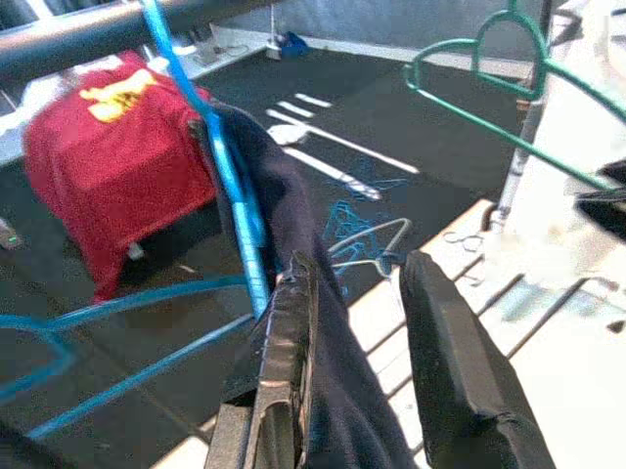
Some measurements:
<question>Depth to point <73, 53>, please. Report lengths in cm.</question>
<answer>about 16.3 centimeters</answer>
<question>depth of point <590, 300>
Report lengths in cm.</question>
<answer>about 98.8 centimeters</answer>
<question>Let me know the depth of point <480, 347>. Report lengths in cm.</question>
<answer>about 6.9 centimeters</answer>
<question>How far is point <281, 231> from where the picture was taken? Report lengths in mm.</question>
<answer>about 168 millimeters</answer>
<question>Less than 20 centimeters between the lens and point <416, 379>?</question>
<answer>yes</answer>
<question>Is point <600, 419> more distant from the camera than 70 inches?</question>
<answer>no</answer>
